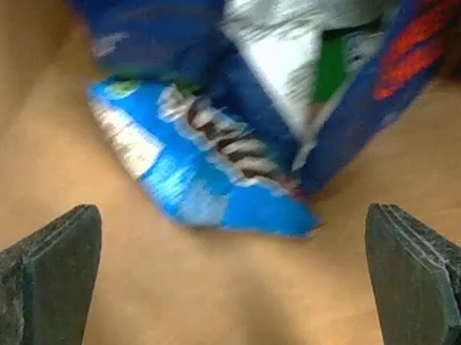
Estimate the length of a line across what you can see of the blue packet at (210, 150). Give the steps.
Real span ≈ 4.8 cm
Opposite edges: (154, 200), (242, 123)
Span in pixels = √((242 - 154)² + (200 - 123)²) = 117 px
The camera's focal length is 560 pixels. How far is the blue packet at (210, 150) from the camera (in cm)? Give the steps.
Depth = focal length · real span / span in pixels = 560 · 4.8 / 117 = 23.0 cm
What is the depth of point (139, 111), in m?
0.23
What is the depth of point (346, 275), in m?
0.21
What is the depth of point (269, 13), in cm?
24.2
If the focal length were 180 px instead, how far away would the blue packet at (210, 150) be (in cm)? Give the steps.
Depth = focal length · real span / span in pixels = 180 · 4.8 / 117 = 7.4 cm
